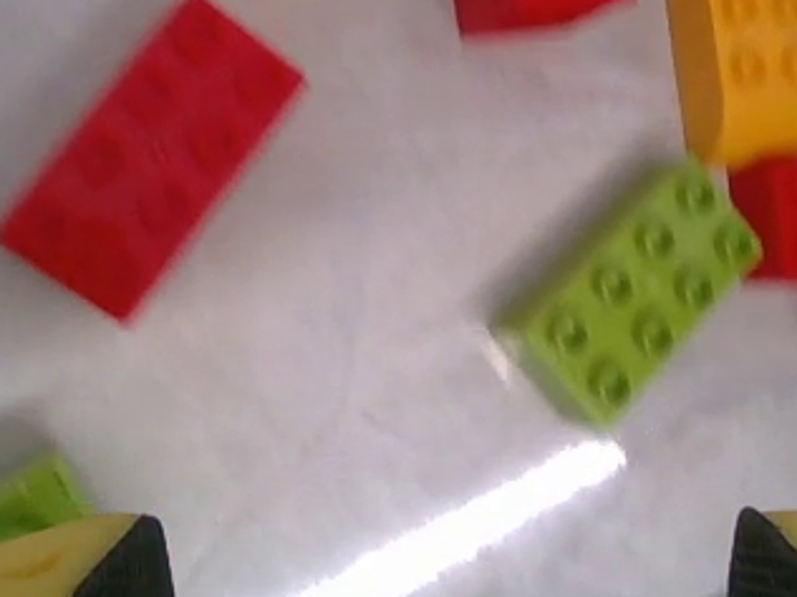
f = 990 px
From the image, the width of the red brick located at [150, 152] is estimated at 3.0 centimetres.
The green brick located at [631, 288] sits 23.0 centimetres from the camera.
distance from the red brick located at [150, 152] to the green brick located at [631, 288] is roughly 11.2 centimetres
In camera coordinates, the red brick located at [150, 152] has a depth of 19.6 centimetres.
